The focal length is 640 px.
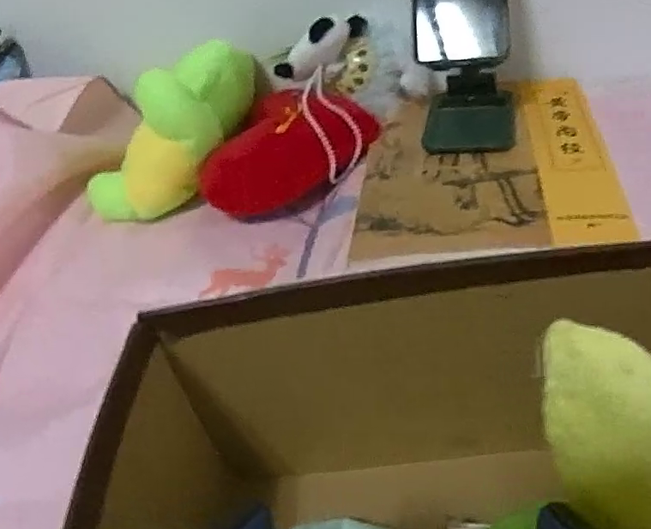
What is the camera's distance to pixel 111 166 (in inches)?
21.84

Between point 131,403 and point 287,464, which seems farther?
point 287,464

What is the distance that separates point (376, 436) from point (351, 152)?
0.910 ft

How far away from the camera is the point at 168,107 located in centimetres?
44.2

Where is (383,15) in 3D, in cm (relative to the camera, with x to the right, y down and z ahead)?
(4.4, -21.8, 52.8)

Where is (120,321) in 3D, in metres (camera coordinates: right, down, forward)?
(-0.137, 0.035, 0.410)

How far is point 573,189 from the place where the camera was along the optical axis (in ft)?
1.320

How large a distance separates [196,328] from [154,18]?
1.461ft

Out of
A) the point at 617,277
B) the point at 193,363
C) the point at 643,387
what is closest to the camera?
the point at 643,387

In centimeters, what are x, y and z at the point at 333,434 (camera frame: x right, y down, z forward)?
(0.3, 7.1, 26.2)

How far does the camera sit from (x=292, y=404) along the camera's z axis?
9.86 inches

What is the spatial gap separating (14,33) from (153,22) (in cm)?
16.6

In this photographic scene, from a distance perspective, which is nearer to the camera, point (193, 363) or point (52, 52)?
point (193, 363)

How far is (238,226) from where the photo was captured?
47.7cm

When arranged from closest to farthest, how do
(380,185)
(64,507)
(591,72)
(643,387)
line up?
(643,387)
(64,507)
(380,185)
(591,72)

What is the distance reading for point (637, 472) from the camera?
0.109m

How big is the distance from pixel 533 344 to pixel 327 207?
0.264 m

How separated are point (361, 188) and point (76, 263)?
22.6 cm

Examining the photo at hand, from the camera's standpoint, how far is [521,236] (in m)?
0.373

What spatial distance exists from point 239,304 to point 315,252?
209 millimetres

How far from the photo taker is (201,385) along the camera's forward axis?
0.244 m

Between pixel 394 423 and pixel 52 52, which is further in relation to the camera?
pixel 52 52

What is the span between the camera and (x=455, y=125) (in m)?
0.491
